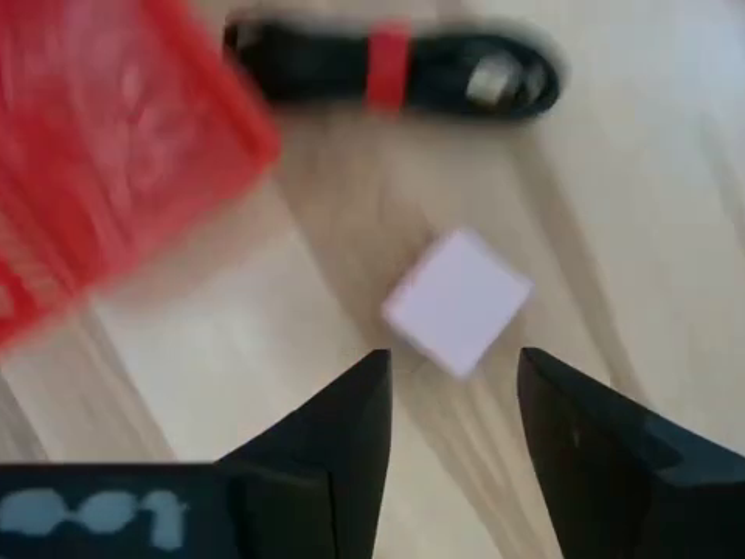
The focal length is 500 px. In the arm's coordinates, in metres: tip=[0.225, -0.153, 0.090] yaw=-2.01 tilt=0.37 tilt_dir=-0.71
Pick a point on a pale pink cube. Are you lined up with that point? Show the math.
Pale pink cube: pixel (457, 300)
Where the gripper would land: (420, 337)
Offset right in the image: about 0.014 m
Offset up in the image: about 0.014 m
Image right, in the arm's axes = (cos(yaw), sin(yaw)) = (cos(-2.01), sin(-2.01)) = (-0.425, -0.905)
Image up, in the arm's axes = (-sin(yaw), cos(yaw)) = (0.905, -0.425)
Move = offset right * image right + offset up * image up = 0.014 * (-0.425, -0.905) + 0.014 * (0.905, -0.425) = (0.007, -0.019) m
Target = tip + move = (0.225, -0.153) + (0.007, -0.019) = (0.232, -0.172) m
Distance to move = sqrt(0.007^2 + (-0.019)^2) = 0.02025 m
Lined up (within 0.02 m)? 0.02025 >= 0.02, so no
